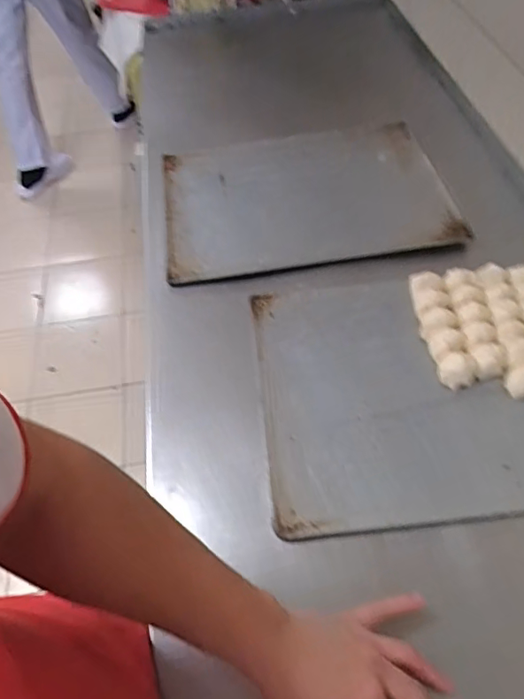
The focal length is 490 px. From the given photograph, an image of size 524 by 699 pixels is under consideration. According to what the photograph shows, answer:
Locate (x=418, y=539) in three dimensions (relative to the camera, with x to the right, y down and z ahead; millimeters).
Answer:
(157, 191, 496)

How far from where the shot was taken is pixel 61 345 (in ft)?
5.727

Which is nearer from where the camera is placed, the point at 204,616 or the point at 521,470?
the point at 204,616

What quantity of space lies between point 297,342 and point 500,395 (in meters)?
0.254

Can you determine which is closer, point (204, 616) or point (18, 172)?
point (204, 616)

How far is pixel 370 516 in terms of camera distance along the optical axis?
0.509m

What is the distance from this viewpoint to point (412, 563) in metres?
0.485

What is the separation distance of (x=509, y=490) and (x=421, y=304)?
26.1 cm

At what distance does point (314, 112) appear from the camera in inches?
56.63

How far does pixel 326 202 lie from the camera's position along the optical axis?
0.866m

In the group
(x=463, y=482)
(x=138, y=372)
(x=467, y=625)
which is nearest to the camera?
(x=467, y=625)

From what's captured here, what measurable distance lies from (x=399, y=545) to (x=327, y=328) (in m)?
0.285

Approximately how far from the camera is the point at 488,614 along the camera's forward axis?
460mm

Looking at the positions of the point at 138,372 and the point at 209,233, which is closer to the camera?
the point at 209,233

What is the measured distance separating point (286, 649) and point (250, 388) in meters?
0.301

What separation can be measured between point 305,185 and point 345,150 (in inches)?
4.63

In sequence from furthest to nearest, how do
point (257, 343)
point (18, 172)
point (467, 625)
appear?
point (18, 172)
point (257, 343)
point (467, 625)

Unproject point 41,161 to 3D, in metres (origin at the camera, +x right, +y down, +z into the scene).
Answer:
(-0.965, -0.822, 2.160)

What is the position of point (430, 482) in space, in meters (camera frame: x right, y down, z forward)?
(0.180, 0.142, 0.527)

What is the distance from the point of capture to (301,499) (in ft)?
1.715

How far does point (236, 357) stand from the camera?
0.646m

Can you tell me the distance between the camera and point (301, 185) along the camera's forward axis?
889mm

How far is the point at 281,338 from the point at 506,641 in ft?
1.312
